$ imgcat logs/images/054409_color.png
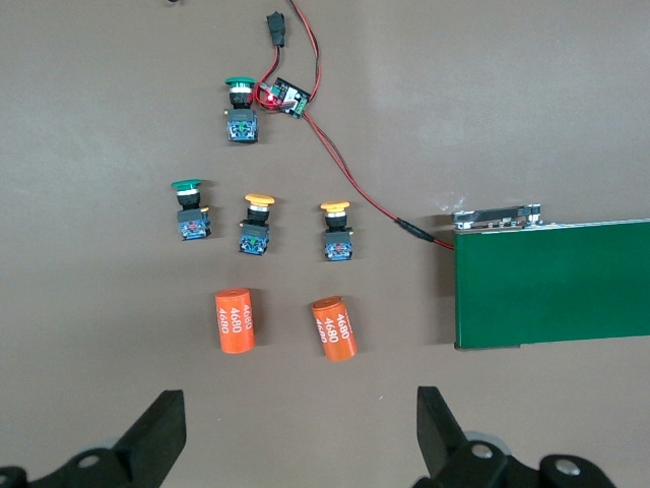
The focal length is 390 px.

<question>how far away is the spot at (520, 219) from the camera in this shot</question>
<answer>Around 0.502 m.</answer>
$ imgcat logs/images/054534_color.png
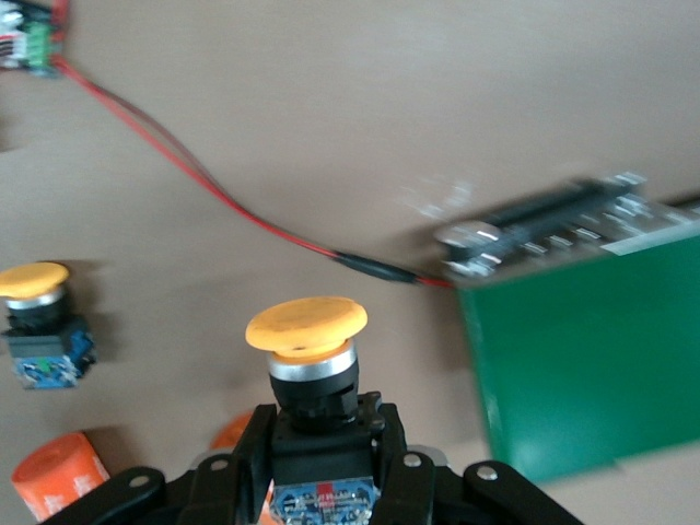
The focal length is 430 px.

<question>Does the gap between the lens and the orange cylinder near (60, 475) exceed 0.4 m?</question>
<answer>No.</answer>
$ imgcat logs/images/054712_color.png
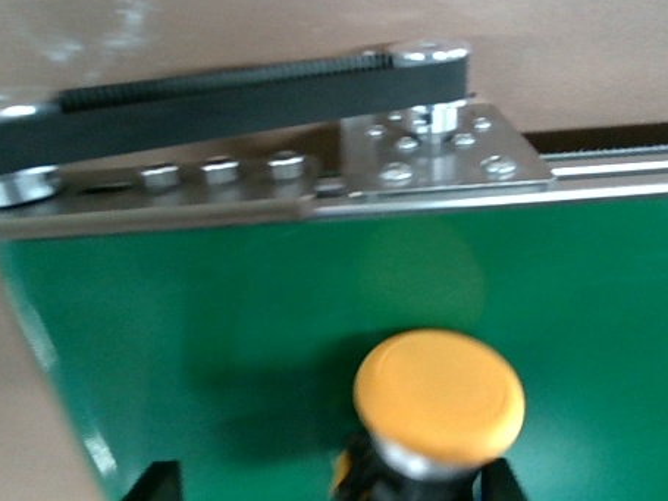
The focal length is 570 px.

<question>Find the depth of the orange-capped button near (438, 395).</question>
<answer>Around 0.135 m.</answer>
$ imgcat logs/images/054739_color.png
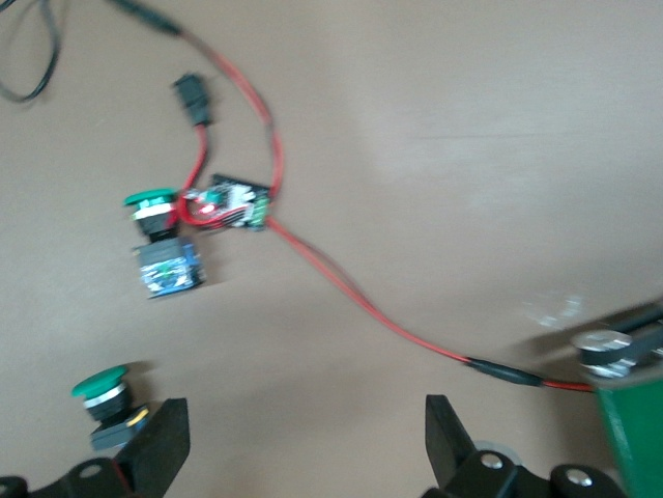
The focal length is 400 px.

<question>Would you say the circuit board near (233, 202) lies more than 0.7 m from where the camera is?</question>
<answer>No.</answer>
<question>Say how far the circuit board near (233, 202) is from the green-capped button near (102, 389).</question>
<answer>Around 0.175 m.</answer>
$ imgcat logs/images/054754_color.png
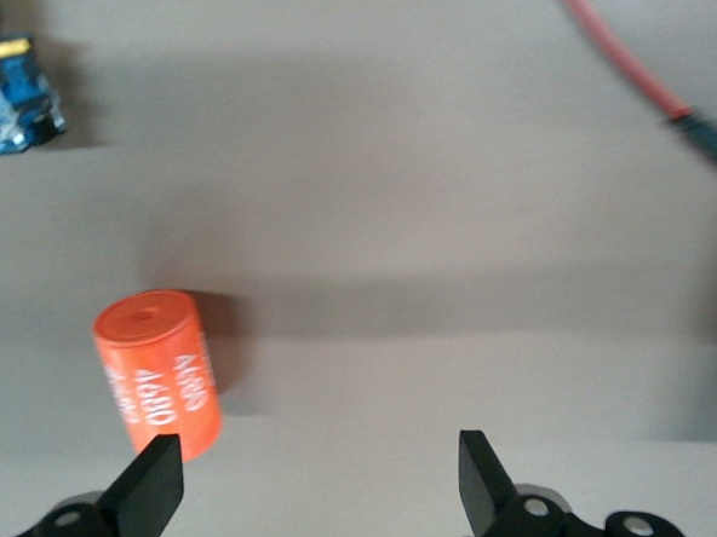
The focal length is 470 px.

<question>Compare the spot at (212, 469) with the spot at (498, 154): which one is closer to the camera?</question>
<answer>The spot at (498, 154).</answer>
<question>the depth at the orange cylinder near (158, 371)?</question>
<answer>Around 0.214 m.</answer>
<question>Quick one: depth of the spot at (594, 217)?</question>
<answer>Around 0.210 m.</answer>
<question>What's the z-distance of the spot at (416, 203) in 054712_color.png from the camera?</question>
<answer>Around 0.126 m.</answer>
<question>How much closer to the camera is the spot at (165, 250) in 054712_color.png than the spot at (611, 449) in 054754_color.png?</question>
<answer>0.146 m.</answer>
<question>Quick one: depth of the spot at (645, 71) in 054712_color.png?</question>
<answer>Around 0.180 m.</answer>
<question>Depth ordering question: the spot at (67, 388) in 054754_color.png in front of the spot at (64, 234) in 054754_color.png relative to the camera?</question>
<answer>No.</answer>
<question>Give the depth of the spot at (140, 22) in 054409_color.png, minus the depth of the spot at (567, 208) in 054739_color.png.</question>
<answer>0.202 m.</answer>
